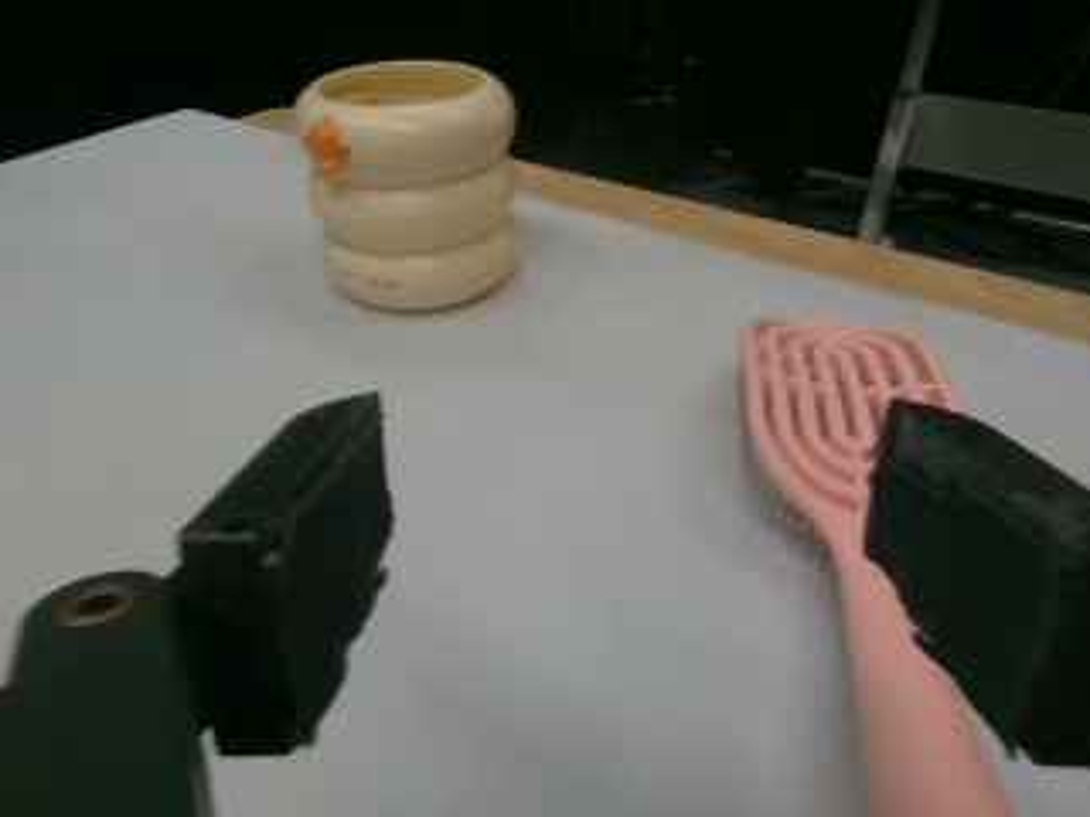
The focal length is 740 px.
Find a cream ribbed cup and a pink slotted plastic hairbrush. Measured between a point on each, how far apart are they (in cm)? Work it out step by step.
Cream ribbed cup: pixel (407, 124), depth ≈ 31.2 cm
Pink slotted plastic hairbrush: pixel (822, 369), depth ≈ 27.5 cm
Gap in the image plane ≈ 19.3 cm
Depth gap = 31.2 − 27.5 = 3.7 cm
Straight-line distance = √(gap in the image plane² + depth gap²) = √(19.3² + 3.7²) = 19.7 cm
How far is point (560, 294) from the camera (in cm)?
38.4
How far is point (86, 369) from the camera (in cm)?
33.3
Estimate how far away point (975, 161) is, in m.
1.481
